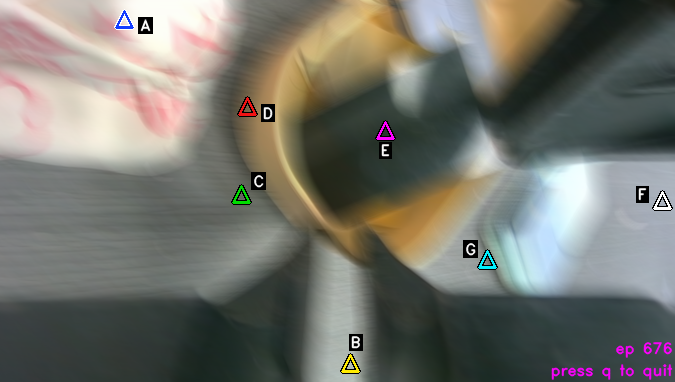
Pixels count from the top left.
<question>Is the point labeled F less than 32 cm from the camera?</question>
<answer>no</answer>
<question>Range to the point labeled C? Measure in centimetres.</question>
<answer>16.2 cm</answer>
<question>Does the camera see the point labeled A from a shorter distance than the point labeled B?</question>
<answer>yes</answer>
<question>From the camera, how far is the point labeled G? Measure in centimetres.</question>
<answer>28.1 cm</answer>
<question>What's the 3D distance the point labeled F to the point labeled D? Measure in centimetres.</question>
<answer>61.3 cm</answer>
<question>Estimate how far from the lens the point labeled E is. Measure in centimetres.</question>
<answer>14.1 cm</answer>
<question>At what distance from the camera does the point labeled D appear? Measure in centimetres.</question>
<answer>14.7 cm</answer>
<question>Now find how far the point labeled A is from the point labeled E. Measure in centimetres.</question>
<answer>8.9 cm</answer>
